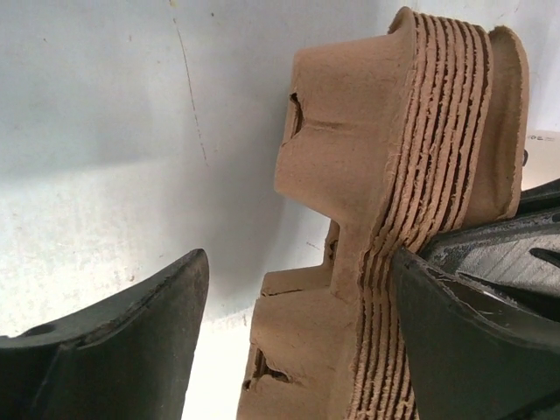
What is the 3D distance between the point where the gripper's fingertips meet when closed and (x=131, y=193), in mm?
83

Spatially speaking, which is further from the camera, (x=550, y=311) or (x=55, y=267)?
(x=55, y=267)

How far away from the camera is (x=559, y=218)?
0.388 ft

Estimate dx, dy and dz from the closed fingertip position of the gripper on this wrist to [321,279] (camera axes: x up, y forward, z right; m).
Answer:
(-0.013, 0.019, 0.011)

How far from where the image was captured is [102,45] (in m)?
0.148

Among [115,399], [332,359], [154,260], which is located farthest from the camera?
[154,260]

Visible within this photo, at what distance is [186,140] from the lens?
0.595ft

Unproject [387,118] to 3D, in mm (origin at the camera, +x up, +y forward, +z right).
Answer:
(32, 130, 38)

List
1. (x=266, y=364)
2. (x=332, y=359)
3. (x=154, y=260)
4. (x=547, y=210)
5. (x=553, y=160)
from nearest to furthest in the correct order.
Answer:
1. (x=547, y=210)
2. (x=332, y=359)
3. (x=266, y=364)
4. (x=154, y=260)
5. (x=553, y=160)

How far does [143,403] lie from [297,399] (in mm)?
85

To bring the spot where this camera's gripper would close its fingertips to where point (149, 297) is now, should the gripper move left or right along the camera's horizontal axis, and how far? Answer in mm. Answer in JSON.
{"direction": "left", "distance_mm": 40}

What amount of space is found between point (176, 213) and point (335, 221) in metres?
0.084

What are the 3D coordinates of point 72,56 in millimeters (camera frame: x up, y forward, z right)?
(57, 144, -77)

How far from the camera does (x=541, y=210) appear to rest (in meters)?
0.128

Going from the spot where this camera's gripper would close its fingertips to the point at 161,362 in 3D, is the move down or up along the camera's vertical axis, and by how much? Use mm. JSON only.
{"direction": "down", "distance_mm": 21}

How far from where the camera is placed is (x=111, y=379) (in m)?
0.075

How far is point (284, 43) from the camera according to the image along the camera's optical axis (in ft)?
0.638

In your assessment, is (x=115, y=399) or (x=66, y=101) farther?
(x=66, y=101)

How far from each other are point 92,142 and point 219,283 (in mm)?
105

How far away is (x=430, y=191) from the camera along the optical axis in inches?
5.07

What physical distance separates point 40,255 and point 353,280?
0.422 ft

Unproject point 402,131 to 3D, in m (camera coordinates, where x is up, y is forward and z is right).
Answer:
(0.027, 0.126, 0.042)

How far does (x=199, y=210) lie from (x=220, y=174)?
0.022 meters

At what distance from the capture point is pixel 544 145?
1.179 ft

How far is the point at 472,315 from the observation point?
0.079m

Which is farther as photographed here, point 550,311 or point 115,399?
point 550,311

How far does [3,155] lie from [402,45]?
0.489 feet
